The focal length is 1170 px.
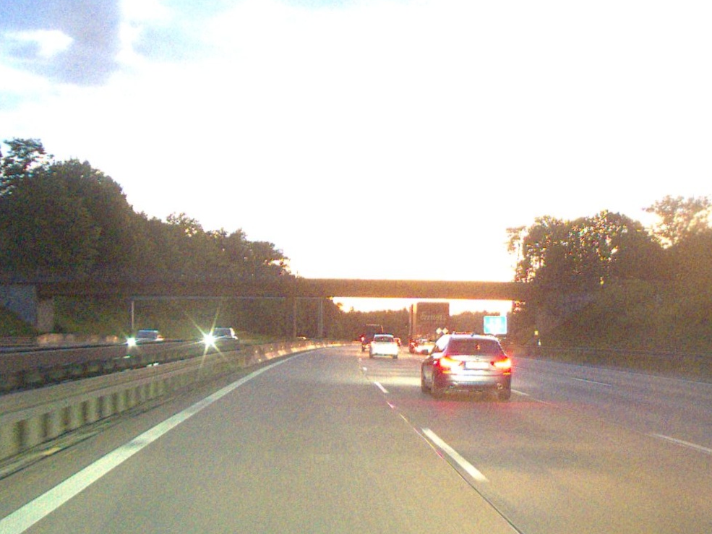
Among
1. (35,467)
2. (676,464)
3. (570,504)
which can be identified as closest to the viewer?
(570,504)

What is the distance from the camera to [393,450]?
14.6 metres

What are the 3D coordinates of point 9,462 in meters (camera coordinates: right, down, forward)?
(-3.83, 2.06, 12.74)

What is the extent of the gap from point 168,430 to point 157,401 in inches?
280

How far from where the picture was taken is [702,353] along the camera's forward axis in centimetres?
5283

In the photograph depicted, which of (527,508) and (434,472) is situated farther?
(434,472)

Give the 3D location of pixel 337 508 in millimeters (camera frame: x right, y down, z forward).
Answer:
(-156, 1949, 9804)

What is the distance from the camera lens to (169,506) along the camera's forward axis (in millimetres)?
9741

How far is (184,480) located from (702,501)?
4913 mm

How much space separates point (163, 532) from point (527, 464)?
237 inches

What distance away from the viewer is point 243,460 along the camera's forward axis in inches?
518

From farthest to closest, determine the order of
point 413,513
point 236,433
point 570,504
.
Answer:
point 236,433, point 570,504, point 413,513

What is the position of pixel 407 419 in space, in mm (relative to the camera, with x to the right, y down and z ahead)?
(869, 2475, 19796)

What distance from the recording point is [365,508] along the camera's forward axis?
982 centimetres

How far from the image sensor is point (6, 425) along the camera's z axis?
45.9 feet

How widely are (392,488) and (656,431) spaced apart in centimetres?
840

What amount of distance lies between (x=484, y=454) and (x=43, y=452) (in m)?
5.34

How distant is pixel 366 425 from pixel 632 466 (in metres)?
5.90

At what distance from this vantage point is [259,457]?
13.6 m

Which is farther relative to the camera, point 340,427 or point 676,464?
point 340,427

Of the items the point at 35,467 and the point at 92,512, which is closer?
the point at 92,512

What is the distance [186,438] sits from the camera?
1571 cm

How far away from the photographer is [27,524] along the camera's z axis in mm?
8740
